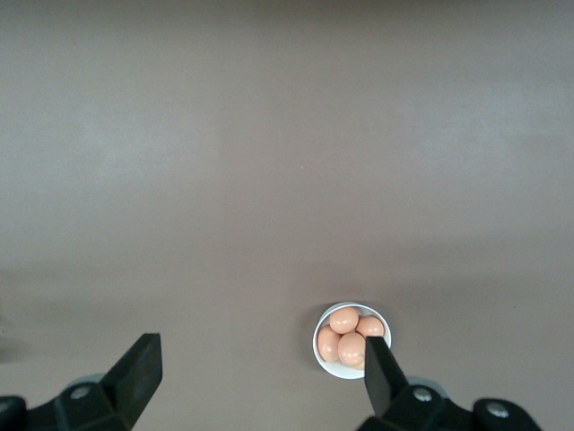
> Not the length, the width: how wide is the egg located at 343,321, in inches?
Around 1.8 in across.
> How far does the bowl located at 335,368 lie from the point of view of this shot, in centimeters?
About 52.5 cm from the camera.
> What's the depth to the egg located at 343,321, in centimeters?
Approximately 51.3 cm.
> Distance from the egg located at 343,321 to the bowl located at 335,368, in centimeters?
~7.8 cm
